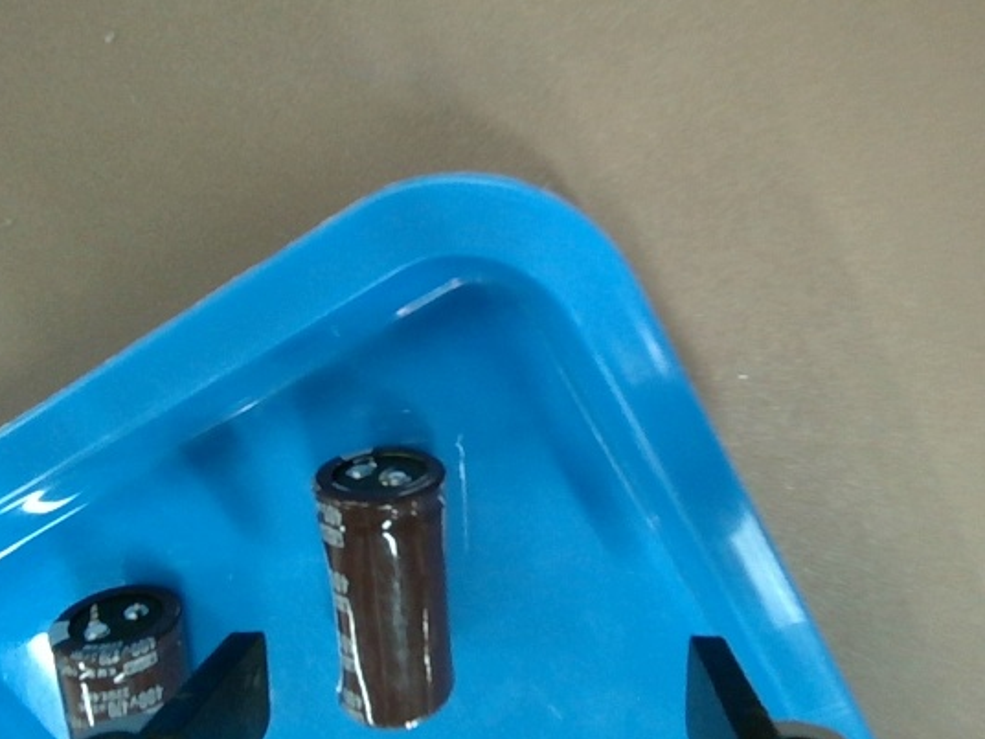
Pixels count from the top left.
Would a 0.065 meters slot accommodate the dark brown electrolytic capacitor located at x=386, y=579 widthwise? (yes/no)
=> Yes.
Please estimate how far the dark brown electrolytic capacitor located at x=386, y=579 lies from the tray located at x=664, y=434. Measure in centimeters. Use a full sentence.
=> The segment joining the dark brown electrolytic capacitor located at x=386, y=579 and the tray located at x=664, y=434 has a length of 6.8 centimeters.
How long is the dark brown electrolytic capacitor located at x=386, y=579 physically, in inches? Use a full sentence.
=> In real life, the dark brown electrolytic capacitor located at x=386, y=579 is about 2.7 inches long.
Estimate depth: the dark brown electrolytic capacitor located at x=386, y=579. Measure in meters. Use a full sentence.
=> In camera coordinates, the dark brown electrolytic capacitor located at x=386, y=579 has a depth of 0.156 meters.
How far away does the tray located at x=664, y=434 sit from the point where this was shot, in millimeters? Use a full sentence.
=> The tray located at x=664, y=434 has a depth from the camera of 138 millimeters.
